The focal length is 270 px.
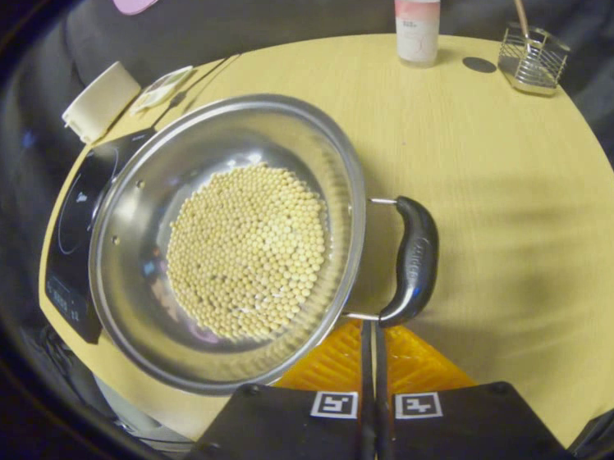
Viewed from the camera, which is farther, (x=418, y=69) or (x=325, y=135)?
(x=418, y=69)

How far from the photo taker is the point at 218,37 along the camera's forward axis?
16.62 inches

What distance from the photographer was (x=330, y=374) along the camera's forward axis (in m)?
0.089

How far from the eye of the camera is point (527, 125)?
0.206 metres

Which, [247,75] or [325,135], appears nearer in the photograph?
[325,135]

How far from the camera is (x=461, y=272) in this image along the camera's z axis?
179 mm

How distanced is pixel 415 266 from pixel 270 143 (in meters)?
0.197

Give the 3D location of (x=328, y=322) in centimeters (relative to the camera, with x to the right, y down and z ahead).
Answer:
(0.9, 5.5, 13.1)

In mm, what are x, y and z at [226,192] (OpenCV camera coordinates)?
(-89, -44, 277)

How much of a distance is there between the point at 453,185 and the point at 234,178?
22.6 cm

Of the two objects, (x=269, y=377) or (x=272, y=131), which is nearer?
(x=269, y=377)

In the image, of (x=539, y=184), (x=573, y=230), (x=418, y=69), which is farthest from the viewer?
(x=418, y=69)

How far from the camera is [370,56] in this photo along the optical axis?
0.340 meters

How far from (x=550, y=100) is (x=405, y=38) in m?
0.239

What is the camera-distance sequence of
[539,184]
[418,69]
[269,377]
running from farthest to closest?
1. [418,69]
2. [539,184]
3. [269,377]

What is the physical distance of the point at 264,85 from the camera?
0.372 m

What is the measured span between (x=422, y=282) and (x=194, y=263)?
0.740 feet

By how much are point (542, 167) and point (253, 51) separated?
618 millimetres

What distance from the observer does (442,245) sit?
19.3cm

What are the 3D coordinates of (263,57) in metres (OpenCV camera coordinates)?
(-0.119, -0.393, 0.434)

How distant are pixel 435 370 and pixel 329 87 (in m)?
0.381

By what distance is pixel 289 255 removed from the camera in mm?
230

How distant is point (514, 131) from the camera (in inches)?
8.24
